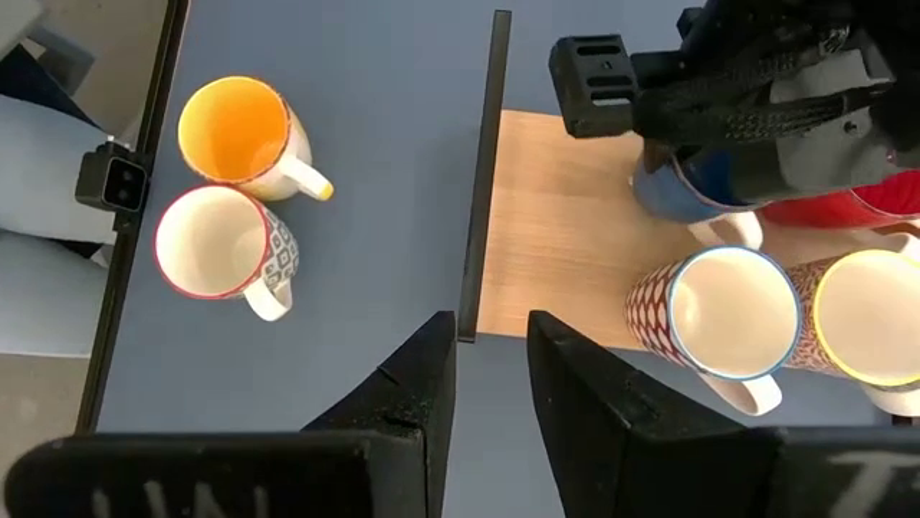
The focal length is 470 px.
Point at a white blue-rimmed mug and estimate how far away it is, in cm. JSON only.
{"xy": [713, 311], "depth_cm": 29.7}
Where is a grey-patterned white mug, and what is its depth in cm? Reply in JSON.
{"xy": [224, 245], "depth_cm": 39.0}
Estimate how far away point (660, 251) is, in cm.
40.1
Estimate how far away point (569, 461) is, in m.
0.081
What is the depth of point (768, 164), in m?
0.214
